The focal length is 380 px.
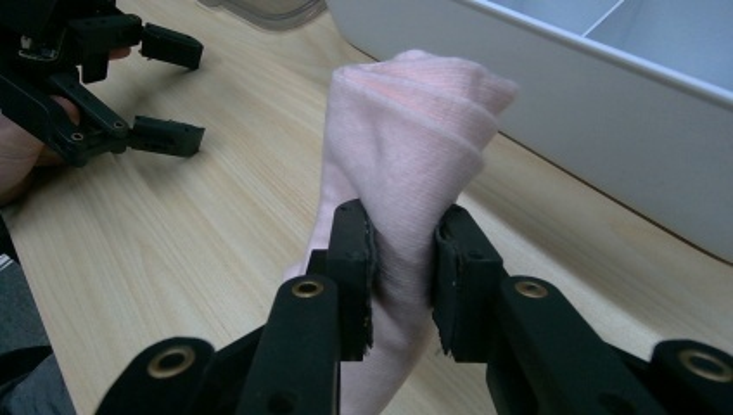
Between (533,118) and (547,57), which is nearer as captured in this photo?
(547,57)

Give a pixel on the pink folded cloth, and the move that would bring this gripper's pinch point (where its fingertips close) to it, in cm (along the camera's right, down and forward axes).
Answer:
[405,130], offset (0.0, -2.3, -3.0)

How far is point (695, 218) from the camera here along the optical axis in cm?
14.3

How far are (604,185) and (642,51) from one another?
0.257 ft

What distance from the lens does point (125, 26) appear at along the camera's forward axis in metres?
0.259

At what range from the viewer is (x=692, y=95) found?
0.107 m

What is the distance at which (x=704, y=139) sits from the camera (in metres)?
0.115

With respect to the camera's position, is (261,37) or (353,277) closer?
(353,277)

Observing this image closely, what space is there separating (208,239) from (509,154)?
0.175 meters

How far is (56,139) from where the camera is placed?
20.0 cm

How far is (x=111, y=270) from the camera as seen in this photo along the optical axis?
0.222m

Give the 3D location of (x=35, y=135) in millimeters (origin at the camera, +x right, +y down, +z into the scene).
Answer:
(-183, -40, 206)

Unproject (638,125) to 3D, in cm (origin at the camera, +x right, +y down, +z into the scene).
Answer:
(9.5, -2.8, 13.0)

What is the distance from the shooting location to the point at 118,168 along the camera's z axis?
26.4cm

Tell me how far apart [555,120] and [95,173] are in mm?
295

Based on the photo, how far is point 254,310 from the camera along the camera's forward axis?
190 mm

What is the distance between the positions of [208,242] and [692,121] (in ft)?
0.725

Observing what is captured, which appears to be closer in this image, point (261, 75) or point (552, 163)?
point (552, 163)
